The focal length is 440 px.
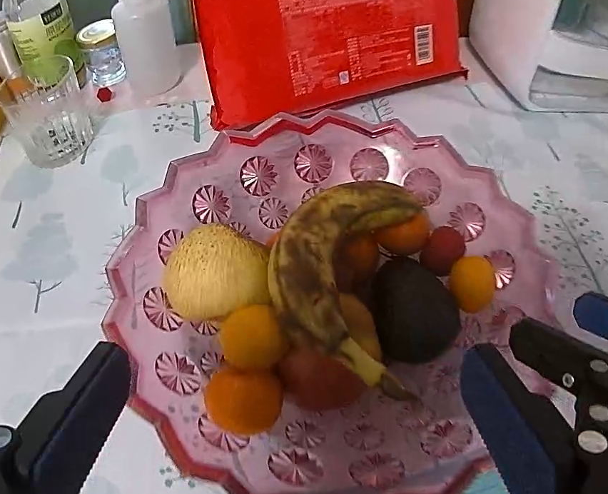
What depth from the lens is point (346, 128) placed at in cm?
32.7

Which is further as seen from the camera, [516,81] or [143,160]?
[516,81]

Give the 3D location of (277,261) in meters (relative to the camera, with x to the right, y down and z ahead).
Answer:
(-0.013, 0.007, 0.221)

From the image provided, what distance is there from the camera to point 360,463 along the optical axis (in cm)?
21.4

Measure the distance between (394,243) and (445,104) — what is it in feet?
0.789

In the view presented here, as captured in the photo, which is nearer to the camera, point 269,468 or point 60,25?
point 269,468

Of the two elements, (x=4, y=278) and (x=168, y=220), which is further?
(x=4, y=278)

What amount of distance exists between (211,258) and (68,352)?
15.2 cm

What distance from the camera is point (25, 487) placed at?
6.2cm

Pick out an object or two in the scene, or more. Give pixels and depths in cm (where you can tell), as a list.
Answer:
- clear drinking glass (46, 116)
- small red bumpy fruit (442, 249): 28.8 cm
- red-yellow apple (322, 376): 23.0 cm
- pink scalloped plastic fruit tray (221, 173): 31.2 cm
- dark purple-black avocado (413, 313): 25.4 cm
- pale yellow rough-skinned melon-like fruit (215, 273): 22.8 cm

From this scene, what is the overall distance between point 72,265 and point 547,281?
0.353 metres

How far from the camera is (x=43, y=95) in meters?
0.323

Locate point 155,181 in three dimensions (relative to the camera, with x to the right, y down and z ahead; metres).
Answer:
(-0.133, -0.058, 0.377)

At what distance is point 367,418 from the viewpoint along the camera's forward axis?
0.253 metres

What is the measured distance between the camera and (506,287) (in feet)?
0.899

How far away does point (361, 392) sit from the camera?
0.246 m

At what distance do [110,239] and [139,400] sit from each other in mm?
179

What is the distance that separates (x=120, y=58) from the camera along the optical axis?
1.366ft
